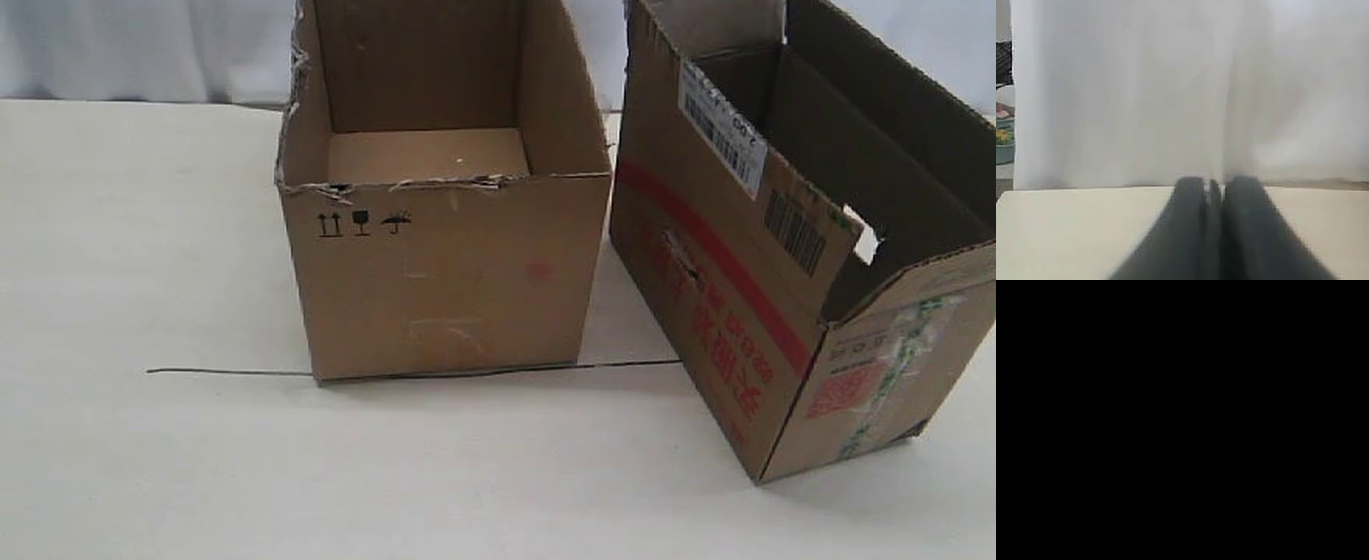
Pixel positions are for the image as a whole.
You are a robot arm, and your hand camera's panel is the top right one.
Query: What is the depth value of pixel (1135, 12)? A rough figure will do. Tell me briefly.
Result: Around 0.64 m.
Query: Find the distance between pixel (1177, 149) and the camera. A rough figure will do. Tell me briefly.
Result: Somewhere near 0.71 m.
Query: Camera distance of pixel (1017, 153)? A rough figure will do. Answer in a sentence.
Result: I'd estimate 0.72 m.
